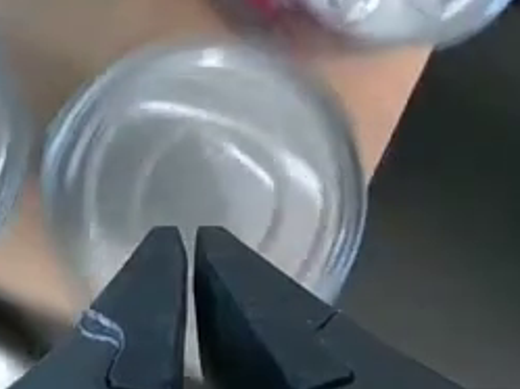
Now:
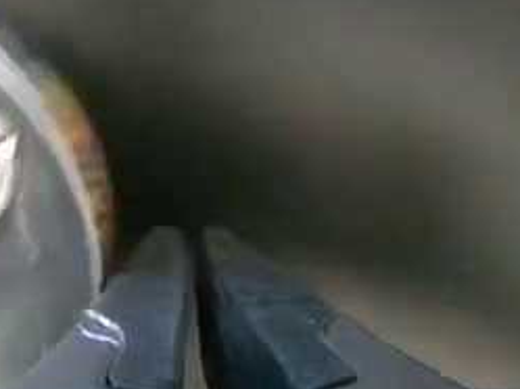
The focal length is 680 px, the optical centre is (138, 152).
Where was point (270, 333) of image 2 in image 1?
on the gripper
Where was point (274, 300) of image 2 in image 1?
on the gripper
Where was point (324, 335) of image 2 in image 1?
on the gripper
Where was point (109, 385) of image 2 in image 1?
on the gripper
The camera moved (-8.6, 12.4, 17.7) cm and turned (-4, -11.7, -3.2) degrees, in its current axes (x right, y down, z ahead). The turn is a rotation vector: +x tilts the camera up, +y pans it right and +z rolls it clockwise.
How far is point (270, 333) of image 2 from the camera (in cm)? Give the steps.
Same point in image 1: it moves with the camera, so can't triangulate
Depth ~ 7.0 cm
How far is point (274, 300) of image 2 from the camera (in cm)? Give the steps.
Same point in image 1: it moves with the camera, so can't triangulate
Depth ~ 7.7 cm
